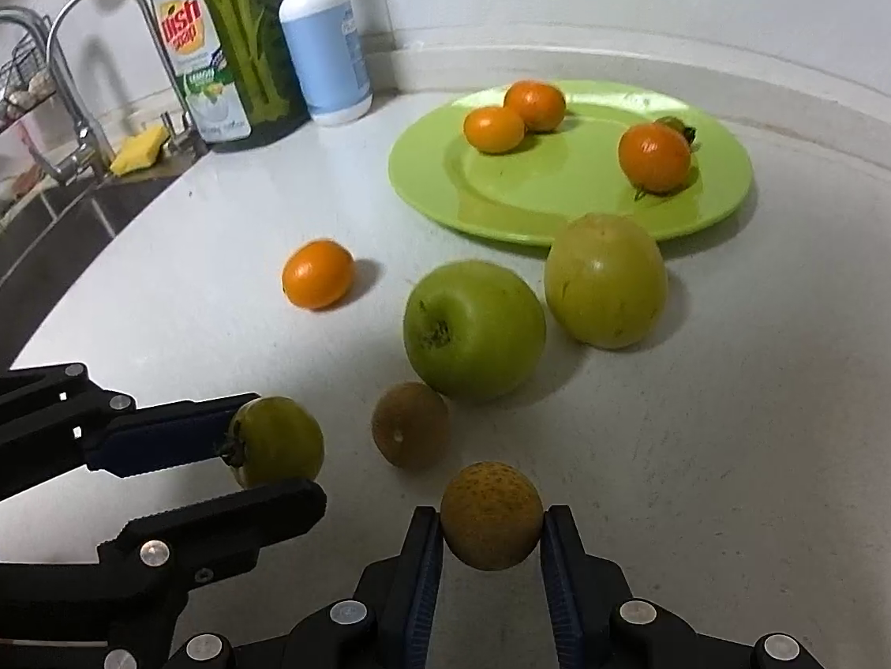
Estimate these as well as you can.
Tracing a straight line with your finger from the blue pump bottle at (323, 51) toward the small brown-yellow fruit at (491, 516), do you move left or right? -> right
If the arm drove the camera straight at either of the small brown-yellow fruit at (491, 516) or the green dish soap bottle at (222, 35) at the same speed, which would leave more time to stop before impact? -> the green dish soap bottle
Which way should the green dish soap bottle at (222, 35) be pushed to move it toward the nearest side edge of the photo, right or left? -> left
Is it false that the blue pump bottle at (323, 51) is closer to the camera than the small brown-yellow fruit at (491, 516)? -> yes
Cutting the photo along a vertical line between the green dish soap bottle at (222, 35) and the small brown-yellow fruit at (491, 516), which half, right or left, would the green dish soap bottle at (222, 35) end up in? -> left
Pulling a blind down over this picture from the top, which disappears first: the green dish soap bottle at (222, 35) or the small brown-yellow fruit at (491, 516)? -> the green dish soap bottle
